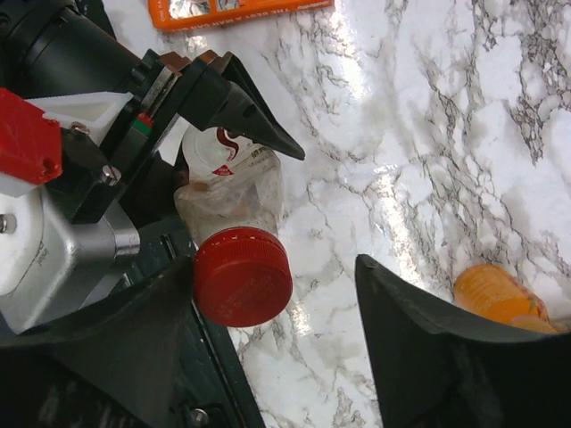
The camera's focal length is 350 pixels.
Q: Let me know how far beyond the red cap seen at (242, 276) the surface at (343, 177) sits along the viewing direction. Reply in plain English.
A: Looks like 0.245 metres.
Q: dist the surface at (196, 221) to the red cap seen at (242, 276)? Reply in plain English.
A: ~0.063 metres
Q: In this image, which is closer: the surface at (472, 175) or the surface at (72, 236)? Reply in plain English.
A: The surface at (72, 236) is closest.
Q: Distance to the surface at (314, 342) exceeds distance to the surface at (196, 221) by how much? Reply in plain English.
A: Looks like 0.250 metres.
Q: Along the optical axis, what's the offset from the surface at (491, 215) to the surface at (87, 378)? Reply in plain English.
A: Estimated -0.297 metres.
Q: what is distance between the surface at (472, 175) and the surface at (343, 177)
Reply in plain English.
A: Approximately 0.132 metres.
